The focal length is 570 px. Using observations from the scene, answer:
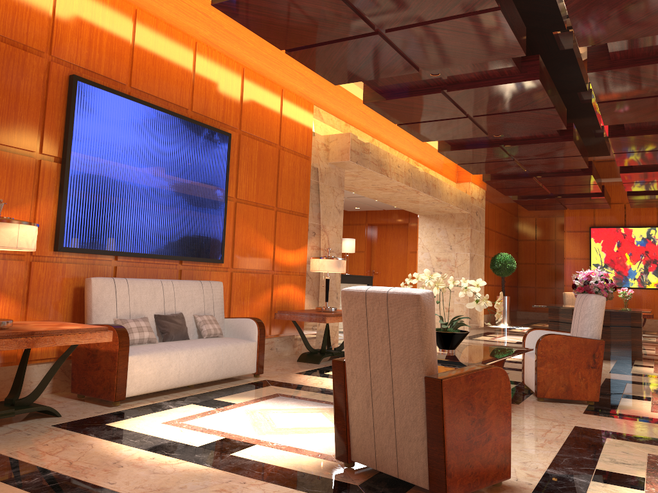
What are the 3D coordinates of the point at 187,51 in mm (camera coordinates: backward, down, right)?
(-5876, -1778, -1456)

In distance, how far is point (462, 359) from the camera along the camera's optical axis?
3.88 metres

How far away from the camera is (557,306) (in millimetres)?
8723

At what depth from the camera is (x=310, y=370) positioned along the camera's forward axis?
20.6 feet

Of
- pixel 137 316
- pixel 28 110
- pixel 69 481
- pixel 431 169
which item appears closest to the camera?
pixel 69 481

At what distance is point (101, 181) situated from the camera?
4874 millimetres

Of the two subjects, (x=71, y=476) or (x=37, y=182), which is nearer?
(x=71, y=476)

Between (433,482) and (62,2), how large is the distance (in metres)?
4.48

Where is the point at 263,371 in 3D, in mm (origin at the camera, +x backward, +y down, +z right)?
(-6030, 1572, -691)

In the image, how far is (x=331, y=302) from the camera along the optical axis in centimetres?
845

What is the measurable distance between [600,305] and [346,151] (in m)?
4.29

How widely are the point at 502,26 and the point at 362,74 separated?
1.73m

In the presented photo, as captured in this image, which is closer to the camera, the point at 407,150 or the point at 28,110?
the point at 28,110

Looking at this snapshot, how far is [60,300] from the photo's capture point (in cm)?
458

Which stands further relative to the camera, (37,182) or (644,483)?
(37,182)

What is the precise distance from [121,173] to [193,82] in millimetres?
1436

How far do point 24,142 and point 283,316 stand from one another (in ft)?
11.4

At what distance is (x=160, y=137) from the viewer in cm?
547

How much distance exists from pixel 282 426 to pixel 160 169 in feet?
9.23

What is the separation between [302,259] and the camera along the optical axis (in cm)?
770

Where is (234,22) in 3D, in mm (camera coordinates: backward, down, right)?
(-6572, -2322, -1094)

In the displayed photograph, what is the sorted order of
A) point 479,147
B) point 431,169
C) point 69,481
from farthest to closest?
point 431,169 > point 479,147 > point 69,481

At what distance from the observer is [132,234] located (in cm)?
515
